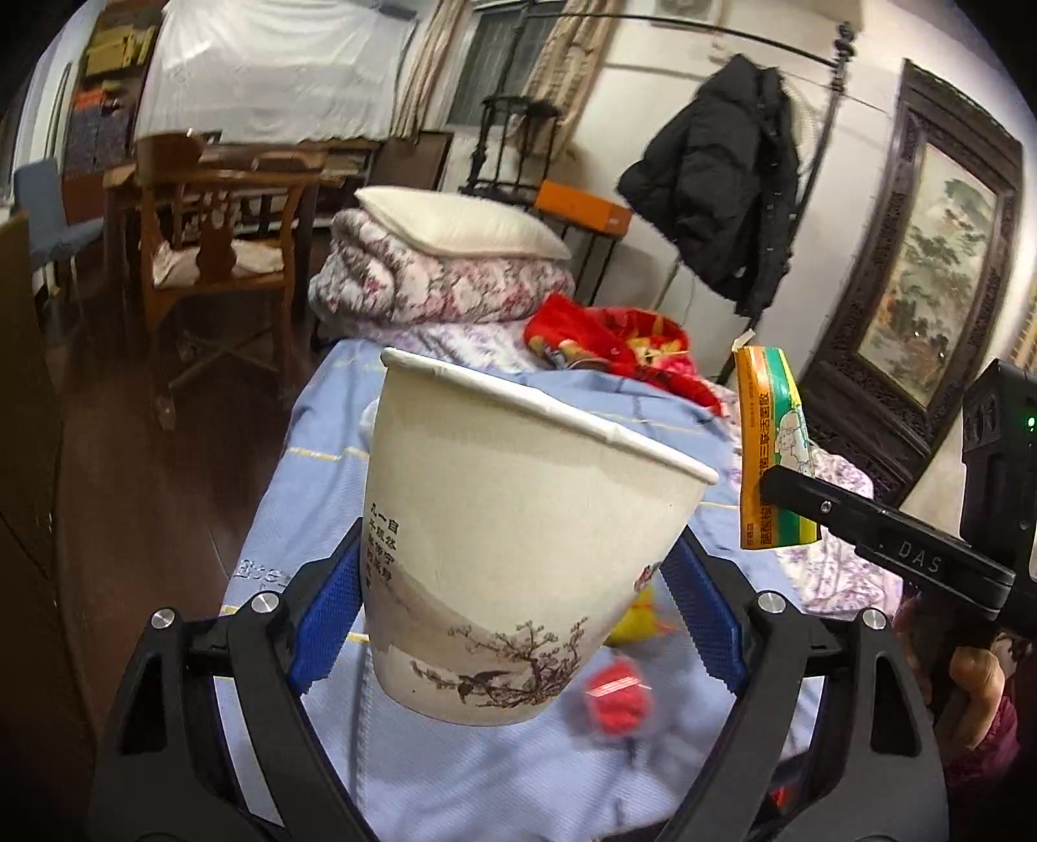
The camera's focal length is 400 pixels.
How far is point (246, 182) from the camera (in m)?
0.591
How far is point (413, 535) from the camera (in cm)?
7.6
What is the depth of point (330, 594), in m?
0.079
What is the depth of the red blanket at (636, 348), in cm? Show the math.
True span: about 49.3 cm
Edge pixels: (531, 318), (695, 366)
Span in the image = sqrt((695 - 531)^2 + (366 - 318)^2) = 171 px
Distance = focal length * true span / span in the image = 400 * 49.3 / 171 = 115.3 cm
